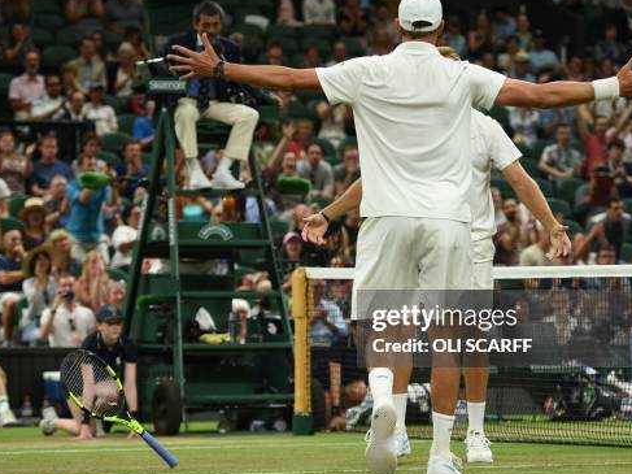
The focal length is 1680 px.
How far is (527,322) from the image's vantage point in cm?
1621

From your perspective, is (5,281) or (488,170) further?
(5,281)

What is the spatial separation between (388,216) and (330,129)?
1745 cm

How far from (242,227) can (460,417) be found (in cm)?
287

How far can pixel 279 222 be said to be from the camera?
21980mm

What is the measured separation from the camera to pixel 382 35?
29188mm

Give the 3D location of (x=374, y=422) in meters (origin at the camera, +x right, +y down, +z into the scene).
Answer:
(0.29, 0.93, 8.40)

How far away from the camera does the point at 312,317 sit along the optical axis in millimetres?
16735

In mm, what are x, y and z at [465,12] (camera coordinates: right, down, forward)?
(2864, -4309, 32220)

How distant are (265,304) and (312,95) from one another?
10512mm

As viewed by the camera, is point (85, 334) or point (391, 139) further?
point (85, 334)

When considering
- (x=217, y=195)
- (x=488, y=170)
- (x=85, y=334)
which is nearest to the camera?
(x=488, y=170)

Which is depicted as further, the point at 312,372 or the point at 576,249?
the point at 576,249

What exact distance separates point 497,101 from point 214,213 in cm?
1192

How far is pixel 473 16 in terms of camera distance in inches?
1265

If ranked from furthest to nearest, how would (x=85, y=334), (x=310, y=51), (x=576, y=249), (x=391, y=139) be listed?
(x=310, y=51) > (x=576, y=249) > (x=85, y=334) > (x=391, y=139)

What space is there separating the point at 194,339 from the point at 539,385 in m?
3.44

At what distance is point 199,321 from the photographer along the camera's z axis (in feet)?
54.4

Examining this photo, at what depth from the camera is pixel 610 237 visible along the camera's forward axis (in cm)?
2367

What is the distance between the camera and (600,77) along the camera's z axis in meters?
30.2

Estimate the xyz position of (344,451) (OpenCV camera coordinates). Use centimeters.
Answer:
(21, 161, 1258)

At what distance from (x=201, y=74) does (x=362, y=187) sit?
1.05 meters

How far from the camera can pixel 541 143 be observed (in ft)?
89.5
